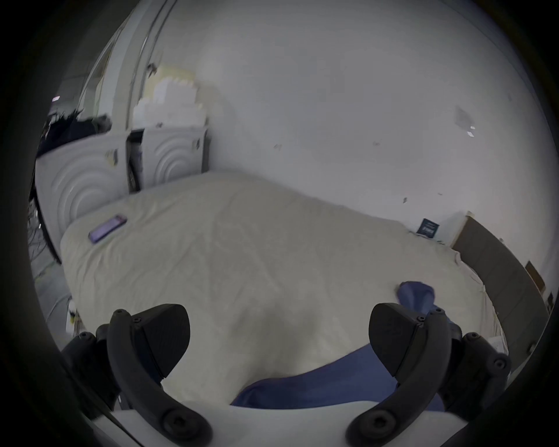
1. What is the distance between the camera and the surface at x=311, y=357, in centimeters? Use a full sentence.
The depth of the surface at x=311, y=357 is 25.3 centimeters.
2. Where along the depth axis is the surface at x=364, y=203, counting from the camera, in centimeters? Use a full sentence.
The surface at x=364, y=203 has a depth from the camera of 106.2 centimeters.
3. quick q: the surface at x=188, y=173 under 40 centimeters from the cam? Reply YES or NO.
NO.
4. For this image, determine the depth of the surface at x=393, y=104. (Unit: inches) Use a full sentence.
The surface at x=393, y=104 sits 28.0 inches from the camera.
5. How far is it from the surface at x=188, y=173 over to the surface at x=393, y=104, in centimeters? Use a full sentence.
Taking depth into account, the surface at x=188, y=173 and the surface at x=393, y=104 are 152.8 centimeters apart.
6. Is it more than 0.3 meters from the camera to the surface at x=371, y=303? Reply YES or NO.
YES.
